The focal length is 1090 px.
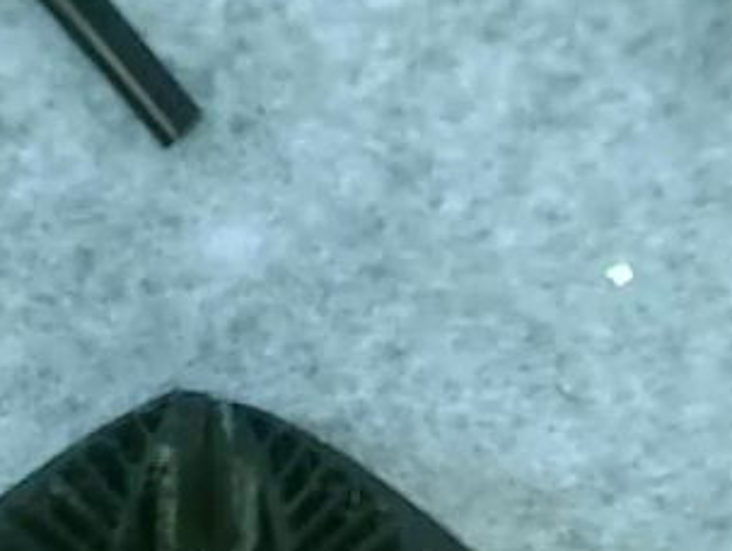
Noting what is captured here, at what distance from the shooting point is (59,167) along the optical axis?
101 millimetres

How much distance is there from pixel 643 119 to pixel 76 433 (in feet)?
0.215

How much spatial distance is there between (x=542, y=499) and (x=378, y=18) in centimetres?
5.5

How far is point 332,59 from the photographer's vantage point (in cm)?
9.6

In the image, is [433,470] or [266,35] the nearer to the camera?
[266,35]

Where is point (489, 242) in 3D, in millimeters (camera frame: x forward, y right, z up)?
(104, 12, 3)

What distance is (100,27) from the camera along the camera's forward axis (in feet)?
0.298

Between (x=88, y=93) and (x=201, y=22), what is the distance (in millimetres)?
13

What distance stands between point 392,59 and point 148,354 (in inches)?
1.55

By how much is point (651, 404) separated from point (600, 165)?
0.027 meters

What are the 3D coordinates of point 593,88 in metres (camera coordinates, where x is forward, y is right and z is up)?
(0.097, 0.020, 0.017)

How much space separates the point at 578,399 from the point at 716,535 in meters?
0.024

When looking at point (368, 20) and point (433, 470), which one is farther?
point (433, 470)

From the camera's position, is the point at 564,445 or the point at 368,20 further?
the point at 564,445

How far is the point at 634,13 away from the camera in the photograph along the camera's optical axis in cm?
9.4

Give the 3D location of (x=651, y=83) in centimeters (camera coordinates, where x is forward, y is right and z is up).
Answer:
(9.7, 2.5, 1.7)

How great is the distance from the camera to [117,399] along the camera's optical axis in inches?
4.44

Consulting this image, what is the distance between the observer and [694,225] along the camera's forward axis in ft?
0.339

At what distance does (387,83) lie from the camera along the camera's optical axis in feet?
0.318

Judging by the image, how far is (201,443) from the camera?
0.109 metres

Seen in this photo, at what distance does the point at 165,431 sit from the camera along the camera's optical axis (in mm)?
105
